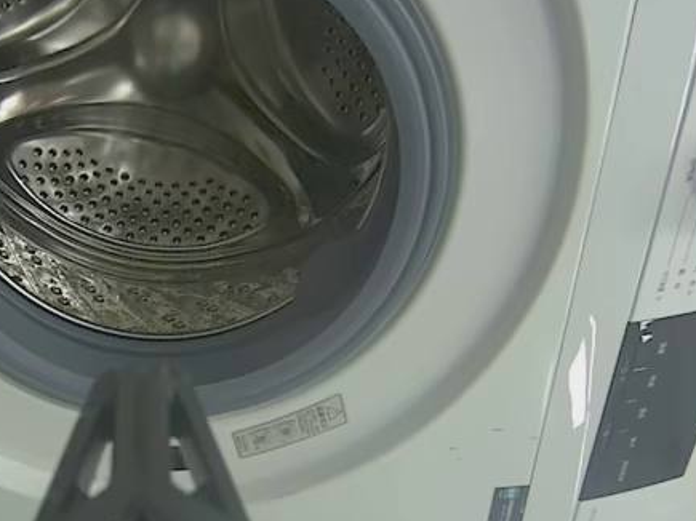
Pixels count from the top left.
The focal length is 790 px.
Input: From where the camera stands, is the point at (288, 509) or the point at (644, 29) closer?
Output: The point at (644, 29)
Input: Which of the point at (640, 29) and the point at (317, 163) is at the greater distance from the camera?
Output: The point at (317, 163)
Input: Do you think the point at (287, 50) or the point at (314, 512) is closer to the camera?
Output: The point at (314, 512)
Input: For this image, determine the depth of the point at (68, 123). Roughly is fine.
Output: 81 centimetres
